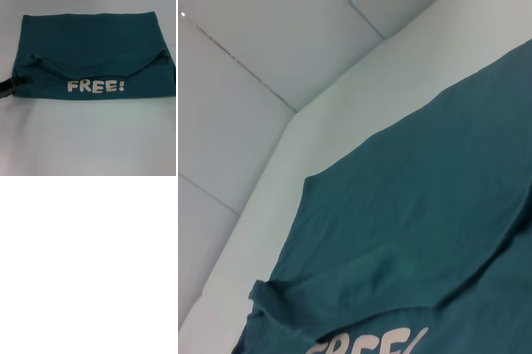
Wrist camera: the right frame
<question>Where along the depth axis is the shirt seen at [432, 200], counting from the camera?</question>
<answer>19 inches.</answer>
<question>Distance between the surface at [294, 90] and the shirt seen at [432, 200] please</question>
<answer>36 inches.</answer>
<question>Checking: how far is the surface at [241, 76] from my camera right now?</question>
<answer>52 inches.</answer>
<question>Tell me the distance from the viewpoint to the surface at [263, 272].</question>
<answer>29 inches.</answer>
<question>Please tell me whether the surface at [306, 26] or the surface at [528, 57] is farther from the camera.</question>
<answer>The surface at [306, 26].</answer>
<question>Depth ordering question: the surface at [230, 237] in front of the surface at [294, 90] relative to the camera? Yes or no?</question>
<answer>Yes.</answer>
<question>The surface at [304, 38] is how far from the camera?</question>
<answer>47 inches.</answer>
